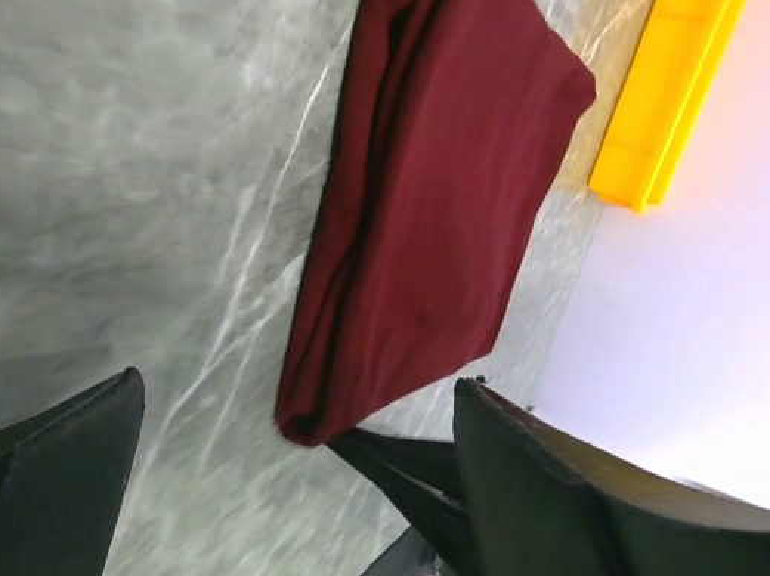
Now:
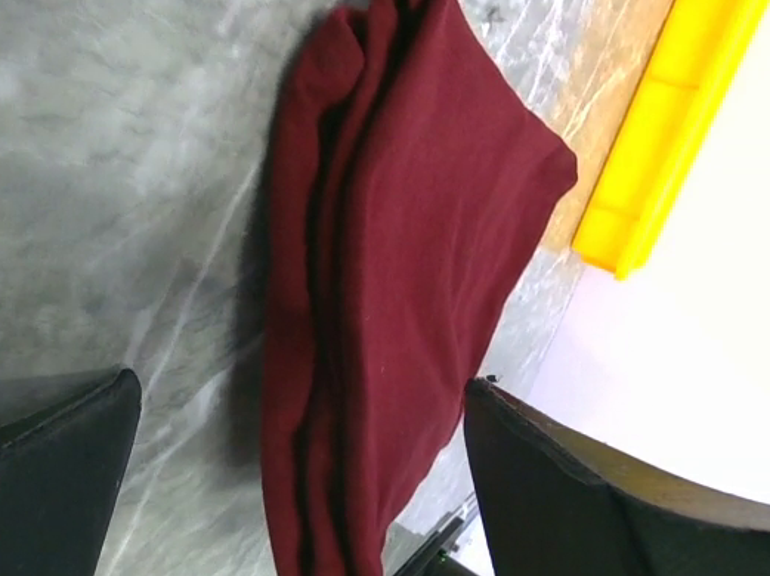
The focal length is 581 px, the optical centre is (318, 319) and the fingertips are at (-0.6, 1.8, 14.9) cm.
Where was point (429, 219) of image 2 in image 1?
[471, 125]
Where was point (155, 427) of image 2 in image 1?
[252, 297]
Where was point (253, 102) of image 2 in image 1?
[324, 15]
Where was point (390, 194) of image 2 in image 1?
[438, 96]
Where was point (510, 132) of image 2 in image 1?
[536, 49]
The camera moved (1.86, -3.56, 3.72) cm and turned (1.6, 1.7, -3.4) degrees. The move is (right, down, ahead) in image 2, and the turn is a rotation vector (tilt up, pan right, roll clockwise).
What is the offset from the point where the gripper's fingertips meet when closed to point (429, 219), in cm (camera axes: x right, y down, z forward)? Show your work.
Match in image 1: (471, 125)
Lens distortion: small
Without the rotation = (471, 125) rotated by (-1.6, -1.7, 3.4) degrees = (462, 153)
Disparity in y = 153 − 219 = -66 px
Pixels from centre = 153 − 319 = -166 px
Depth = (focal length × move down − pixels from centre × move ahead) ÷ disparity = (581 × (-3.56) − (-166) × 3.72) ÷ (-66) = (-2068.36 − (-617.52)) ÷ (-66) = -1450.84 ÷ (-66) = 22.0 cm
Right of the camera = (x − centre x) × depth ÷ focal length = (429 − 318) × 22.0 ÷ 581 = 4.2 cm
Down from the camera = (y − centre y) × depth ÷ focal length = (219 − 319) × 22.0 ÷ 581 = -3.8 cm
From the fingertips = (right, down, depth) − fingertips = (4.2, -3.8, 22.0) − (-0.6, 1.8, 14.9) = (4.8, -5.6, 7.1) cm
Between the fingers? no
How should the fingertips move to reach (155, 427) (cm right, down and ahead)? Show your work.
Match in image 1: (252, 297)
Lens distortion: small
Without the rotation = (252, 297) rotated by (-1.6, -1.7, 3.4) degrees = (235, 309)
Disparity in y = 309 − 427 = -118 px
Pixels from centre = 309 − 319 = -10 px
Depth = (focal length × move down − pixels from centre × move ahead) ÷ disparity = (581 × (-3.56) − (-10) × 3.72) ÷ (-118) = (-2068.36 − (-37.2)) ÷ (-118) = -2031.16 ÷ (-118) = 17.2 cm
Right of the camera = (x − centre x) × depth ÷ focal length = (155 − 318) × 17.2 ÷ 581 = -4.8 cm
Down from the camera = (y − centre y) × depth ÷ focal length = (427 − 319) × 17.2 ÷ 581 = 3.2 cm
From the fingertips = (right, down, depth) − fingertips = (-4.8, 3.2, 17.2) − (-0.6, 1.8, 14.9) = (-4.2, 1.4, 2.3) cm
Between the fingers? no
